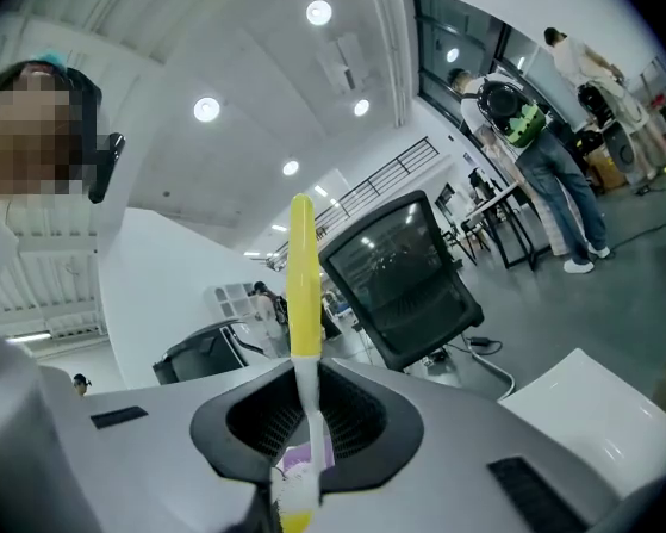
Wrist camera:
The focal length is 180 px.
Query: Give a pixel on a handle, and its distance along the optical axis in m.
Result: (303, 284), 0.1 meters
